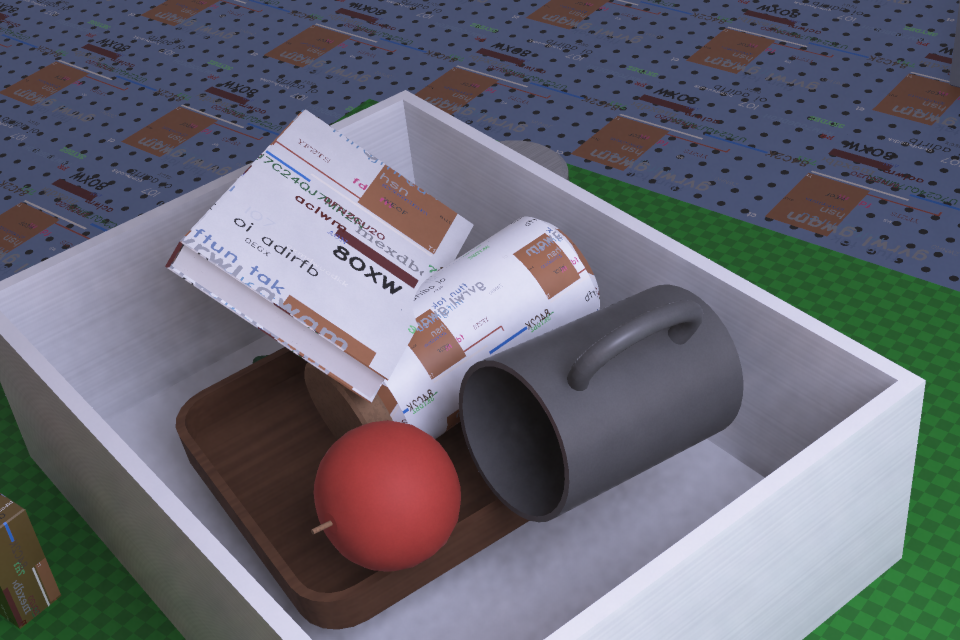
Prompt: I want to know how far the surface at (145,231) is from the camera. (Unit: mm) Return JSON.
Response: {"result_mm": 815}

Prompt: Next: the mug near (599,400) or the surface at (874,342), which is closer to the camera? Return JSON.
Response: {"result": "mug near (599,400)"}

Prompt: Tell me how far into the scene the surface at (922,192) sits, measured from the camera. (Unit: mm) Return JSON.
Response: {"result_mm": 2286}

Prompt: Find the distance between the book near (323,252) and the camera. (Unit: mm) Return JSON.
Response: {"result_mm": 720}

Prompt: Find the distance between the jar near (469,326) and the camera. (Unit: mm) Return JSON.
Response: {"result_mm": 724}

